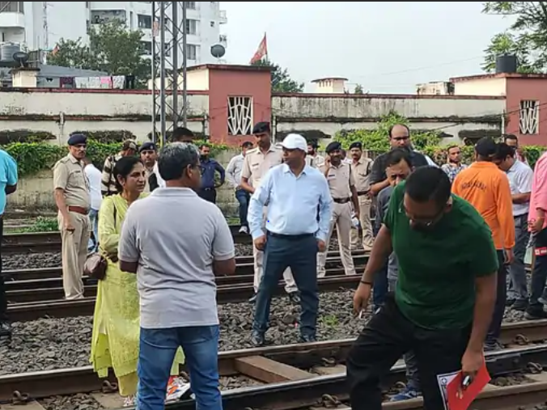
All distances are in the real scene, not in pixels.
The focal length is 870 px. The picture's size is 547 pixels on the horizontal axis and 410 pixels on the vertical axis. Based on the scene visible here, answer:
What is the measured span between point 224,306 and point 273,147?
2.00m

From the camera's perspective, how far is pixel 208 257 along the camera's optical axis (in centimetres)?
489

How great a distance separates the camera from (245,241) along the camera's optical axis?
656 inches

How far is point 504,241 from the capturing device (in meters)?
7.81

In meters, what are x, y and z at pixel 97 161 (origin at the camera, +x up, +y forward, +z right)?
(1.27, 25.20, -5.11)

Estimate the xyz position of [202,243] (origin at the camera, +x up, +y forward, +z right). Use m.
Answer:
(-0.21, 4.82, -0.39)

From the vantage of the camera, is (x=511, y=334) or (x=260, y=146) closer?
(x=511, y=334)

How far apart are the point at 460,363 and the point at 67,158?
20.7 feet

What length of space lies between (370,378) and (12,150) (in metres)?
21.2

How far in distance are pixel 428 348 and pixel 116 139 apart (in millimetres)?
24055

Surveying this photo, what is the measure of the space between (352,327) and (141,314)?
4.47 m

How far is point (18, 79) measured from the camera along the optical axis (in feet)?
102

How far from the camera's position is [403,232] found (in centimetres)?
471

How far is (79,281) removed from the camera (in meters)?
10.4

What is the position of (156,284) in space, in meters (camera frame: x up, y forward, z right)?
(-0.44, 4.84, -0.65)

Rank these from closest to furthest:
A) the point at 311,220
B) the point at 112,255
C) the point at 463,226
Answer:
the point at 463,226 < the point at 112,255 < the point at 311,220

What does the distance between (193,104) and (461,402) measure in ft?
82.8

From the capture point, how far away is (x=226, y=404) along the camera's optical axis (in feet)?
19.5

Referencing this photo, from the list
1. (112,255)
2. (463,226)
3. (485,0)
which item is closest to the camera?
(463,226)

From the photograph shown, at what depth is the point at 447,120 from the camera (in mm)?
33222

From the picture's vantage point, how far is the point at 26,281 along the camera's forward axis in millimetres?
11467

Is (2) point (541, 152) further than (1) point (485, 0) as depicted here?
No

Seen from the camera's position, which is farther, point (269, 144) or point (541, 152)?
point (541, 152)
